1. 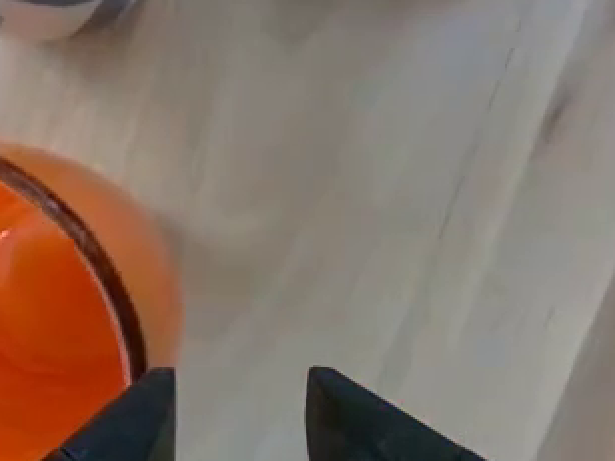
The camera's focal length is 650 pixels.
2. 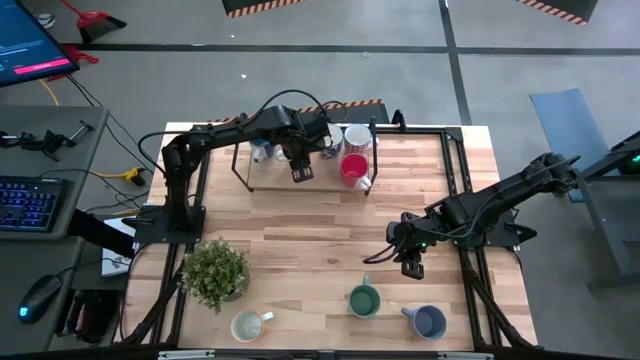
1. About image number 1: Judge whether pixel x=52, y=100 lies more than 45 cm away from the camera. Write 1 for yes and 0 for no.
0
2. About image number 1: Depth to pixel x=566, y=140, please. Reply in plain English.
Somewhere near 25.3 cm.
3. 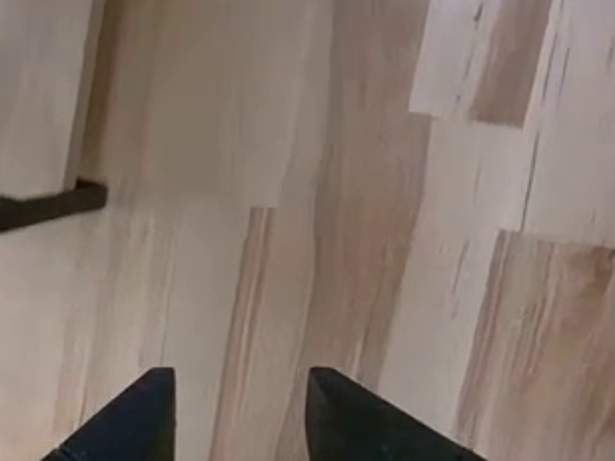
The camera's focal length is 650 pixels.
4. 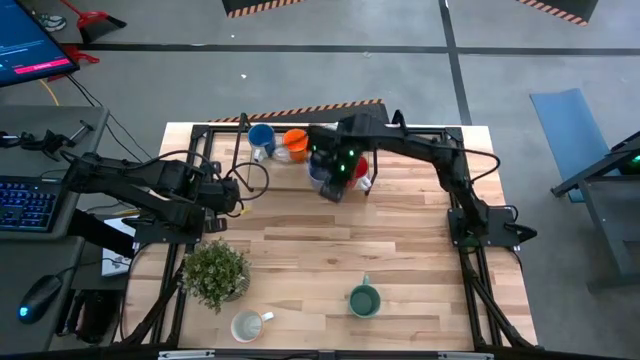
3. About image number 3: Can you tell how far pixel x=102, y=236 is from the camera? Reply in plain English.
Looks like 28.6 cm.
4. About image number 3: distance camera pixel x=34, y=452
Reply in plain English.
I'd estimate 29.0 cm.
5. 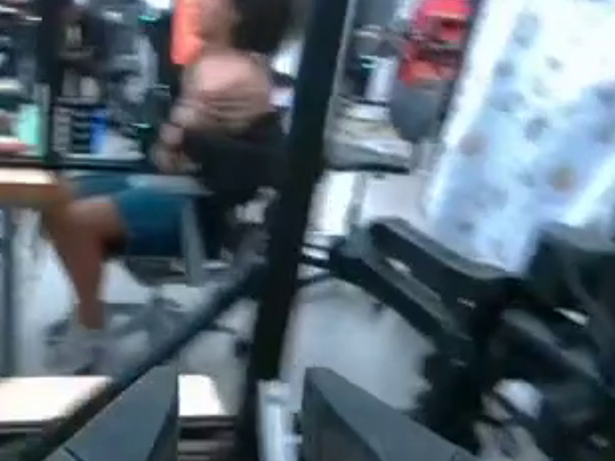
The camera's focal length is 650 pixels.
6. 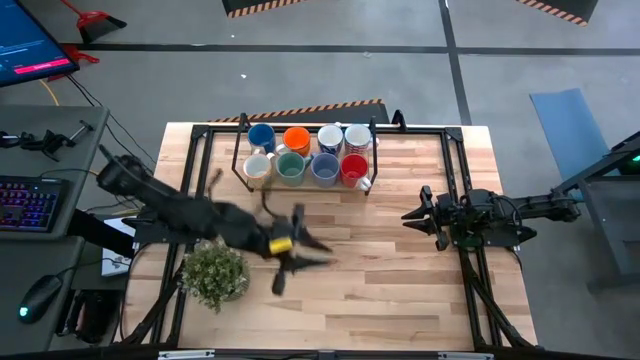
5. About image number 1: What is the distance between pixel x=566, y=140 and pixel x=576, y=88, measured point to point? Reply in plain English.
I'd say 1.8 cm.
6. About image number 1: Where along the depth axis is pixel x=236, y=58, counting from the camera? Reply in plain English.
19.9 cm from the camera.
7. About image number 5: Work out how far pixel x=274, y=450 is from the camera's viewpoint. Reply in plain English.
58.7 cm, roughly.
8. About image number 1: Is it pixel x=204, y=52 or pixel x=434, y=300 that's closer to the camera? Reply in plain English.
Pixel x=204, y=52 is closest.
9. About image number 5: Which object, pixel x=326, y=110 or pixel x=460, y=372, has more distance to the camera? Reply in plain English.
Looks like pixel x=460, y=372.
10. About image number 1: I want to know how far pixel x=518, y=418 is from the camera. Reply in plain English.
26.2 cm.
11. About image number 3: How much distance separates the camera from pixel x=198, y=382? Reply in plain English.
28.4 cm from the camera.
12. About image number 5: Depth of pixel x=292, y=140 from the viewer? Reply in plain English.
Roughly 57.4 cm from the viewpoint.
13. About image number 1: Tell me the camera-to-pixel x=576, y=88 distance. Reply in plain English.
Its depth is about 25.1 cm.
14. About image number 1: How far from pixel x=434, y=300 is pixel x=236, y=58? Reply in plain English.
~11.9 cm
